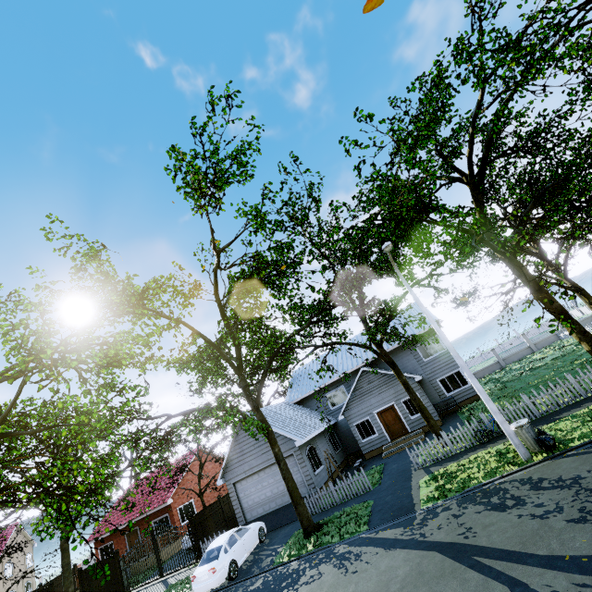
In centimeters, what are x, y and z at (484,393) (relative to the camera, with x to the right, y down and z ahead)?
(699, 362, 1099)

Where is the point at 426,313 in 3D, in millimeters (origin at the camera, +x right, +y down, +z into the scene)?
(5458, 714, 12344)

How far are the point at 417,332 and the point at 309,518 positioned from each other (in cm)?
1613

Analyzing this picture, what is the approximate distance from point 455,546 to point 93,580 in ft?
83.9

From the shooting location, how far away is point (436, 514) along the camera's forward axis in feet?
32.3

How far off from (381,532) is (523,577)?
5.74m

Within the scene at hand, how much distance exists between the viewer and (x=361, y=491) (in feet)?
50.3

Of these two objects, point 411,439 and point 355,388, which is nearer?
point 411,439

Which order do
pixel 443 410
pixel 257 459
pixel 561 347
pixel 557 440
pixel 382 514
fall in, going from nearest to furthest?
pixel 557 440 → pixel 382 514 → pixel 257 459 → pixel 443 410 → pixel 561 347

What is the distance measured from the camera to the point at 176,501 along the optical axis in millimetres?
26156

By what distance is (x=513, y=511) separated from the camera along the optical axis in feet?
26.1

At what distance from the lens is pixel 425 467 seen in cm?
1438

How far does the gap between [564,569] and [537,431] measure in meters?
6.30

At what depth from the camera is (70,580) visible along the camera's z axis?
59.7ft

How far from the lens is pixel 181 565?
63.5ft

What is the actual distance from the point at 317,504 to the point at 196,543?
8411 mm

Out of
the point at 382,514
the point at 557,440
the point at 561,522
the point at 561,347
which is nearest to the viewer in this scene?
the point at 561,522

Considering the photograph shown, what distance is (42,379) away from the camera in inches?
296

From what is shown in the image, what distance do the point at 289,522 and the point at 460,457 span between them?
1001 cm

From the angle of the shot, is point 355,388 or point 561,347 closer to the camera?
point 355,388

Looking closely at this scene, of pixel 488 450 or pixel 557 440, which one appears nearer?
pixel 557 440

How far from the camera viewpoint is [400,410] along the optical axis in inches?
847

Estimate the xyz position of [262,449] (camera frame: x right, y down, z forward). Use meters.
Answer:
(-2.25, 10.19, 19.70)
